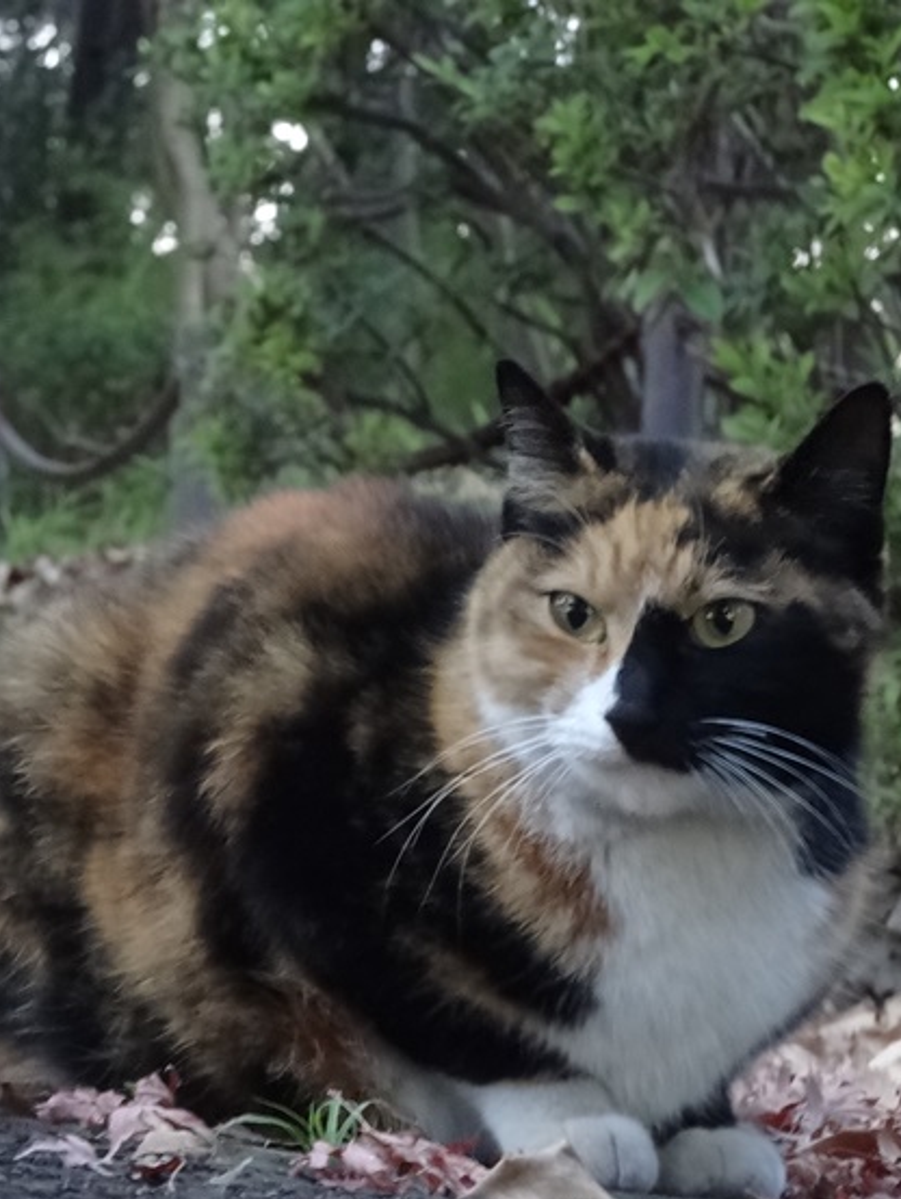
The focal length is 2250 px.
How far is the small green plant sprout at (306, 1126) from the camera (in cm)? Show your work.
Opposite edges: (228, 1125), (367, 1103)
Physical size ~ 18.5 cm
Apparent size = sqrt((367 - 228)**2 + (1125 - 1103)**2) = 141 px
Depth = focal length * physical size / apparent size = 2250 * 18.5 / 141 = 295.2 cm
